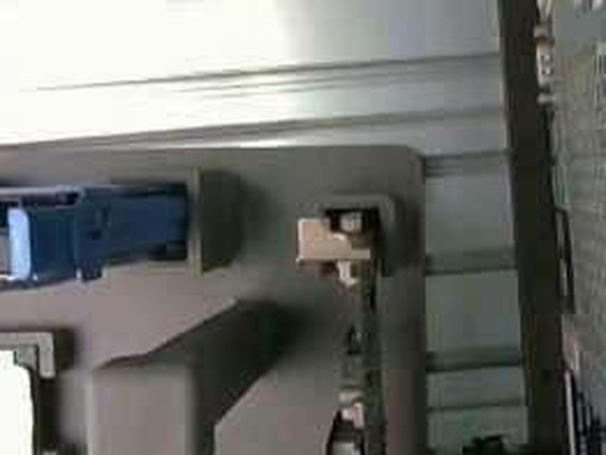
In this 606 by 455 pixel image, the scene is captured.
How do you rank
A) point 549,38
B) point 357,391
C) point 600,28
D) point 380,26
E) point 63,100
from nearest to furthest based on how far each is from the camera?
1. point 600,28
2. point 357,391
3. point 549,38
4. point 380,26
5. point 63,100

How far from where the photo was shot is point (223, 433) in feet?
1.244

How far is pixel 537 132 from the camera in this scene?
1.114 ft

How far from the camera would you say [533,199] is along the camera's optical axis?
13.48 inches

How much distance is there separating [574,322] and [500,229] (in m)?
0.062

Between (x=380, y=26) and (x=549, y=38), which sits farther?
(x=380, y=26)

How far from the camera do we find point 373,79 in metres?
0.367

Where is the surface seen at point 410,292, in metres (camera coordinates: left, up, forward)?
(-0.044, -0.026, 0.366)

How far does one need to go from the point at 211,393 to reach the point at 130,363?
0.027 metres

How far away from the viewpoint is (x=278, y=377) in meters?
0.375

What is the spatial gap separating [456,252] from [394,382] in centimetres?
5.8

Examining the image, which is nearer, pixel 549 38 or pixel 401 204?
pixel 549 38

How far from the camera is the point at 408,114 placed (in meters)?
0.366

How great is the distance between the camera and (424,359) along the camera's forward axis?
36.8cm

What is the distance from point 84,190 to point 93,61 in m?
0.145

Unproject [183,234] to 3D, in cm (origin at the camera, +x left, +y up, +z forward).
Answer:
(4.1, -0.2, 33.7)

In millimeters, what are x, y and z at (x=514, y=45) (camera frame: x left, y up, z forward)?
(-81, 70, 341)

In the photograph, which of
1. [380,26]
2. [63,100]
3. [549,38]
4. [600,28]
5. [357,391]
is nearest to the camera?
[600,28]

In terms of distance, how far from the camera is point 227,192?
1.209 ft

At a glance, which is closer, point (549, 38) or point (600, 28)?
point (600, 28)

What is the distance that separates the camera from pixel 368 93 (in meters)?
0.368

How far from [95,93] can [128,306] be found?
0.087m

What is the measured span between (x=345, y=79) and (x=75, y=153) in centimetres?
11.3
